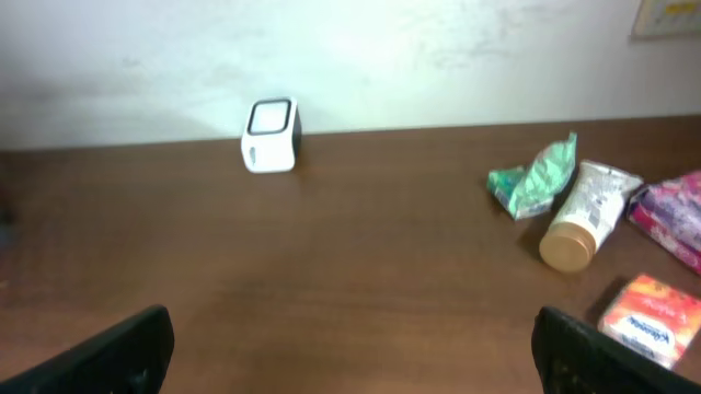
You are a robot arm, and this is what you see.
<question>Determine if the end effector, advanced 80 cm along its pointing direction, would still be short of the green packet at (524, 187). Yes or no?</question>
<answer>no</answer>
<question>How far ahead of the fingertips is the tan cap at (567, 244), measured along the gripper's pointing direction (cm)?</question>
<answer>24.2 cm</answer>
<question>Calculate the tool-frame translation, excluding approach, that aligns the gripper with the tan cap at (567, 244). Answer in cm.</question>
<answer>right by 22.7 cm, down by 12.7 cm</answer>
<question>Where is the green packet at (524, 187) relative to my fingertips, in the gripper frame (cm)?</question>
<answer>right by 21.1 cm, down by 9.7 cm, forward by 32.2 cm</answer>
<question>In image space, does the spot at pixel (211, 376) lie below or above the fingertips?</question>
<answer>below</answer>
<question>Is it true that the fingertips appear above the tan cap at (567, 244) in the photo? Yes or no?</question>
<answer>no</answer>
